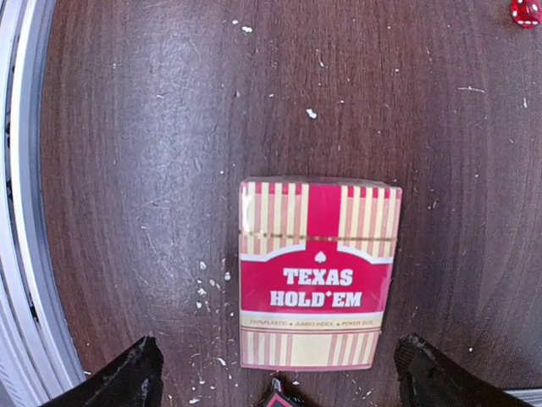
Behind the spot at (214, 167), at a greater camera distance, sits the spot at (295, 380), by 20 mm.
The actual distance between the spot at (295, 380) and the spot at (481, 329) is close to 125 mm.
Looking through the camera, the spot at (68, 259) is about 140 mm away.
